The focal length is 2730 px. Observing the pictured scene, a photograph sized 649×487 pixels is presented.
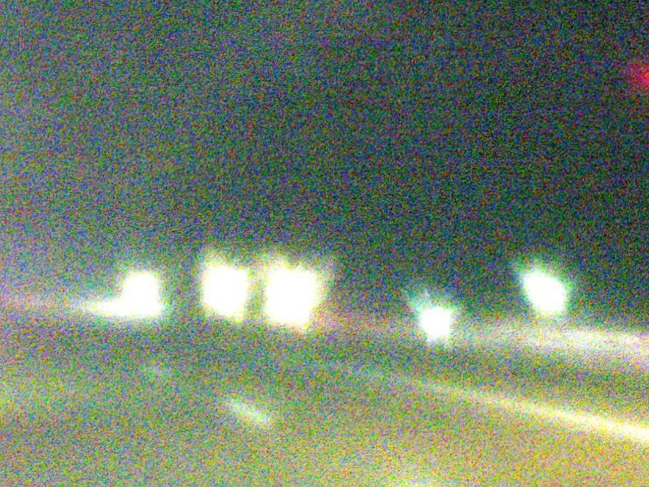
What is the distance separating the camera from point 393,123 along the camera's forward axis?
1194 inches

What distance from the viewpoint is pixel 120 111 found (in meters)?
30.1

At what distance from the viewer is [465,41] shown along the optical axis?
1198 inches

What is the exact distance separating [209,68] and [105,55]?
1.16 meters

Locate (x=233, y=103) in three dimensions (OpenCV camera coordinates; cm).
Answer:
(-101, -154, 3018)

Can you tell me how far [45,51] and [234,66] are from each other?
2.09m

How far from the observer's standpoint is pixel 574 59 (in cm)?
3037

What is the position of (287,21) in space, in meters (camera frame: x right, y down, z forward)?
(-0.41, -2.44, 30.19)

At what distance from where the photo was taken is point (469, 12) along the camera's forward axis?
30.3 metres

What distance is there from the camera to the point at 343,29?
30255 mm

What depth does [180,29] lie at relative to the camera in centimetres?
3011

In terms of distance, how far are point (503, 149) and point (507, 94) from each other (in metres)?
0.66

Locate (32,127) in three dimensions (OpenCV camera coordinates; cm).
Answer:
(-323, -127, 3005)

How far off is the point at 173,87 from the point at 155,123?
1.46 feet

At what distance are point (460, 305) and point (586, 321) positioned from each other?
7.08 metres

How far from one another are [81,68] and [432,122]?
3934mm

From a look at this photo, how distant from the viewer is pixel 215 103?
30174 millimetres

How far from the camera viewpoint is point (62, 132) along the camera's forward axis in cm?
3002
